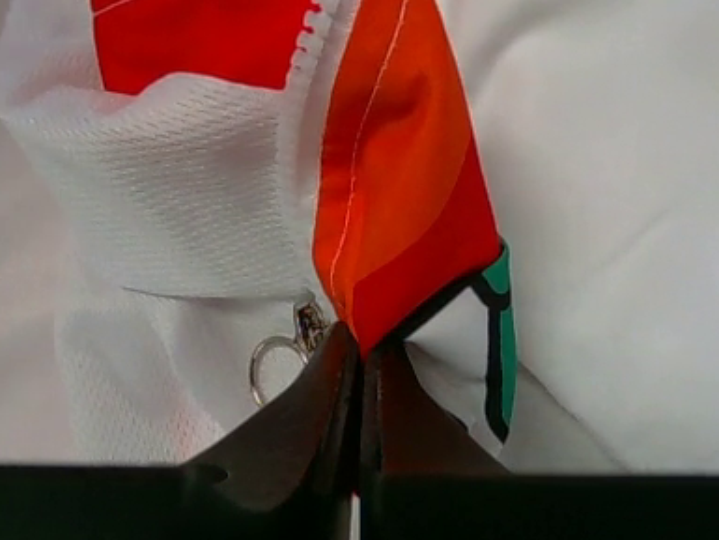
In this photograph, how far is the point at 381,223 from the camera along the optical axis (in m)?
0.123

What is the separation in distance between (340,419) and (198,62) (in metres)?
0.077

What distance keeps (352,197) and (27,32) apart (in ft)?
0.244

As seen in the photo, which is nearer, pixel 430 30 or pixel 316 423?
pixel 316 423

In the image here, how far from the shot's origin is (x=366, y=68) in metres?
0.116

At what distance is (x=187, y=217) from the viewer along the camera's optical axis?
145mm

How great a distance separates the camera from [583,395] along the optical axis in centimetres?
18.4

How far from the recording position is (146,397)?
20.6cm

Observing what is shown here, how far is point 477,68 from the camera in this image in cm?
19.7

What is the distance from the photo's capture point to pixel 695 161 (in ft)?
0.584

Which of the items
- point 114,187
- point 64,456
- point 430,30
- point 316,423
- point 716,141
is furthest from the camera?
point 64,456

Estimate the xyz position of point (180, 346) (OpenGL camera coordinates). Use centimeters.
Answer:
(-4.8, -2.1, -20.1)

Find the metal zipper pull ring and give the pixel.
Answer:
[277,359]

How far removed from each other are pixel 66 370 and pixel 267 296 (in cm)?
8.6

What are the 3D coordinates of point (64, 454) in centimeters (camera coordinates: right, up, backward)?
(-9.2, -5.8, -23.3)

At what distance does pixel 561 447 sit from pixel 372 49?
118mm

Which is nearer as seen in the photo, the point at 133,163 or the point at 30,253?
the point at 133,163

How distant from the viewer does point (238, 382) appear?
0.652ft
